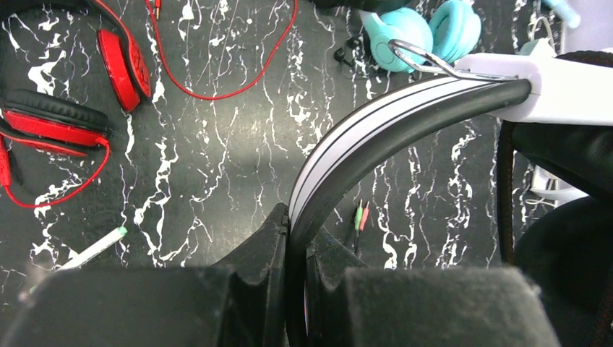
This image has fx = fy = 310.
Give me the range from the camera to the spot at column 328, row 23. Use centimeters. 45.9cm from the camera.
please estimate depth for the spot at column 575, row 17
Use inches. It's roughly 23.0in from the lens.
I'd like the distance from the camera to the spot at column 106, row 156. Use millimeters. Approximately 335mm.
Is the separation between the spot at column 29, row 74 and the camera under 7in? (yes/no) no
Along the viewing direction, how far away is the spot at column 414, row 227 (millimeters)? Roughly 524mm.
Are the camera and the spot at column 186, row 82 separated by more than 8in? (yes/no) yes
